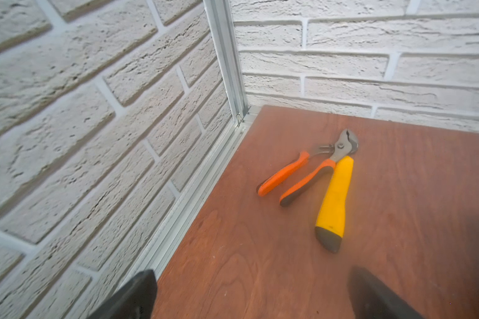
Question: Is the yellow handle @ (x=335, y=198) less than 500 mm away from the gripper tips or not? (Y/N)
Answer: Y

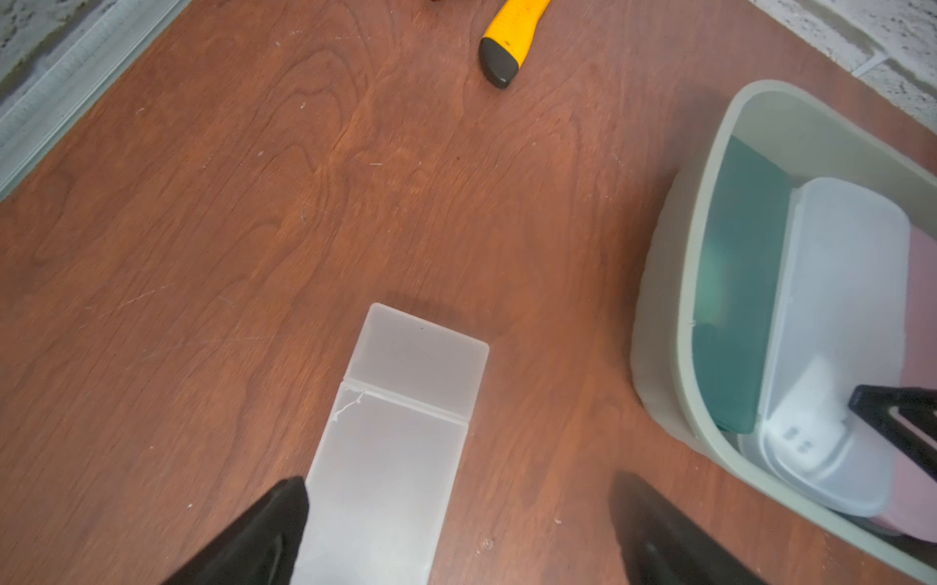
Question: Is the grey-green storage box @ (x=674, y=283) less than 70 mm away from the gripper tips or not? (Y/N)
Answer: N

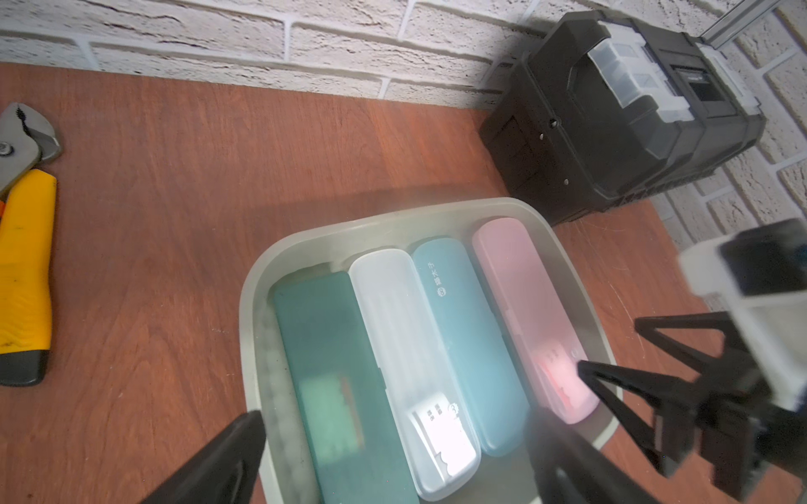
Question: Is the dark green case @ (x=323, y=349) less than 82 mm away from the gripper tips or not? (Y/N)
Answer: N

